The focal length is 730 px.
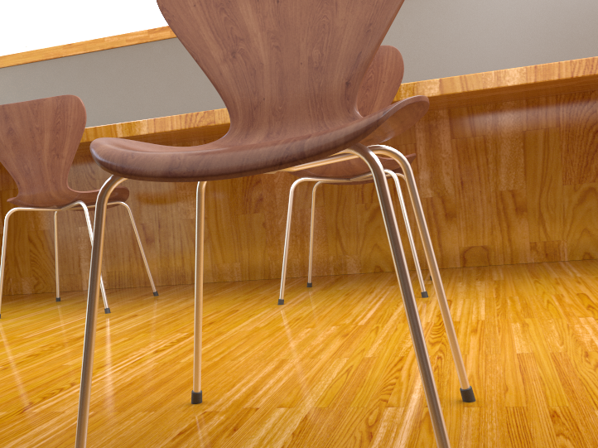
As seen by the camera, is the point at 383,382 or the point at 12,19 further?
the point at 12,19

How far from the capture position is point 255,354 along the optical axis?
1.46 metres

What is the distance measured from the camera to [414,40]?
2682 millimetres

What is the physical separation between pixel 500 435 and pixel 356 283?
61.7 inches

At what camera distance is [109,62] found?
297cm

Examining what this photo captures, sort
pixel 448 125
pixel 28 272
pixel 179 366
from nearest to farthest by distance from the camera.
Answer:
pixel 179 366 → pixel 448 125 → pixel 28 272

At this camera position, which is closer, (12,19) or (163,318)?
(163,318)

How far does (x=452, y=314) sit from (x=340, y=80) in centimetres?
87

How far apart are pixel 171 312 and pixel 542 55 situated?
5.01 ft

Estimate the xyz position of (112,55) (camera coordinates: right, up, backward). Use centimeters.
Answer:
(-76, 68, -297)

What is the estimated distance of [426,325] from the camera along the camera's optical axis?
1608 mm

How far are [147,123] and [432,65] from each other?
1.03m

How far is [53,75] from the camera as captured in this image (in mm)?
3040

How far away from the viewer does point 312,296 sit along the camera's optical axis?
2.22 meters

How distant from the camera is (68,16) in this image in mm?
10914

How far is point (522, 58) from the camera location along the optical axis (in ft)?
8.53

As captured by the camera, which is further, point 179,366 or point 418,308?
point 418,308

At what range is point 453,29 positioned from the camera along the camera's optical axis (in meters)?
2.65

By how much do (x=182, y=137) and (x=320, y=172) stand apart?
745 mm

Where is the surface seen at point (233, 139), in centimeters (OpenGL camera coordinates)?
(-9, 12, -104)

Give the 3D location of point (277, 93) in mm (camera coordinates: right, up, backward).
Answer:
(-31, 181, -1032)

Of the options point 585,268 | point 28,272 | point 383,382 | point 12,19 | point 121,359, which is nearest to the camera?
point 383,382

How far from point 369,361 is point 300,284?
4.11ft
